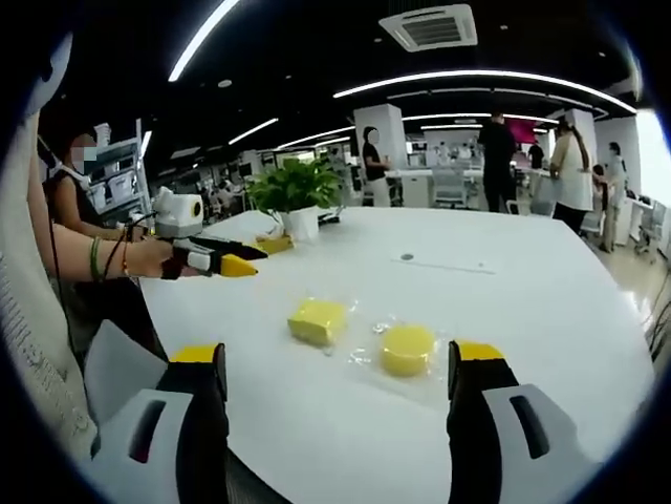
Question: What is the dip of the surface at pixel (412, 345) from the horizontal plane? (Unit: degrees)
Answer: 3

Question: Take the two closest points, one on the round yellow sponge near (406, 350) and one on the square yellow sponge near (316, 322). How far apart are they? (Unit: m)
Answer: 0.09

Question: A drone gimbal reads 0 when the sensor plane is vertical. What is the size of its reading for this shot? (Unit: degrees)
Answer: 22

